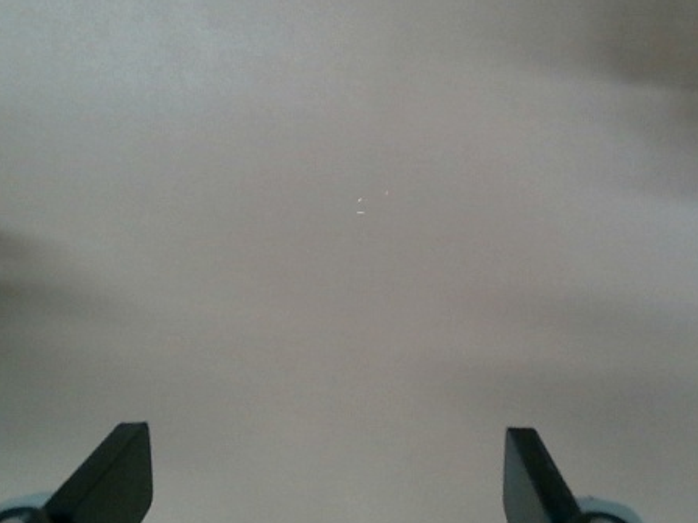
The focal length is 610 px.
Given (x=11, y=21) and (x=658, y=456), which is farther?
(x=658, y=456)

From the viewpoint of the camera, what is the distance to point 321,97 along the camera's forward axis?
56.6 cm

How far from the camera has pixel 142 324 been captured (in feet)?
2.059

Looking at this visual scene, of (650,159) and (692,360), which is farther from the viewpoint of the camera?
(692,360)

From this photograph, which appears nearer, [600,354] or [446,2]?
[446,2]

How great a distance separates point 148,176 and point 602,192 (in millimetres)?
440

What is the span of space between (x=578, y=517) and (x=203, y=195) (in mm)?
530

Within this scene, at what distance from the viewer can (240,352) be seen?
2.051 ft

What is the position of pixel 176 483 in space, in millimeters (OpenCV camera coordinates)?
(-182, 235, 661)

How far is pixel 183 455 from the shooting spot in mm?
654

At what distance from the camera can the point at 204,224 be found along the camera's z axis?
60.0cm

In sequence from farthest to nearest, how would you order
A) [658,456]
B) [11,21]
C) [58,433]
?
[58,433] → [658,456] → [11,21]

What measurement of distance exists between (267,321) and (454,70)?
306mm

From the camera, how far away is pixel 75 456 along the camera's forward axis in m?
0.665

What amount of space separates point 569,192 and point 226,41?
35.6cm

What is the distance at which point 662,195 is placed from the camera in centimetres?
55.8

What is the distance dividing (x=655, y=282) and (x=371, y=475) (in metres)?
0.347

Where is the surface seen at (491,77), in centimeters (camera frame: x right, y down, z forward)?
(13.3, -17.3, 54.9)

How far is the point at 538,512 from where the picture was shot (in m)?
0.120

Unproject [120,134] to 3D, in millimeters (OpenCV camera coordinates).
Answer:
(-222, -124, 589)

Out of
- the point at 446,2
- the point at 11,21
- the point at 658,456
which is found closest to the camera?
the point at 446,2

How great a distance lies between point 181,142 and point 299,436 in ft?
1.056

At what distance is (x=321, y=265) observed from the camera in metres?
0.599
